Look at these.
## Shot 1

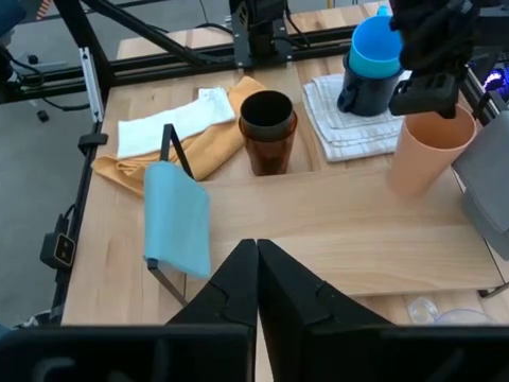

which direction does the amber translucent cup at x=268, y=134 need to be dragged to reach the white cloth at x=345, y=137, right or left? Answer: right
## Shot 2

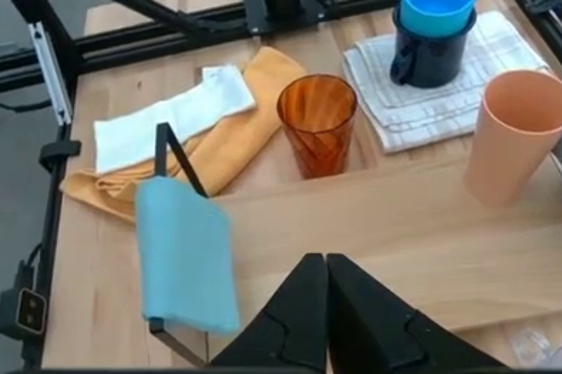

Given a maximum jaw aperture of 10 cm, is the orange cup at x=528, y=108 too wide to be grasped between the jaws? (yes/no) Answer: No
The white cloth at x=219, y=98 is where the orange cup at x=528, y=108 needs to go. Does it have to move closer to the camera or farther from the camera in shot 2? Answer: farther
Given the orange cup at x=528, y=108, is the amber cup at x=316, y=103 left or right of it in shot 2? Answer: left
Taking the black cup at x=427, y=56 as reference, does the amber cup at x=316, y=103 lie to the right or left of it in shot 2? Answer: left
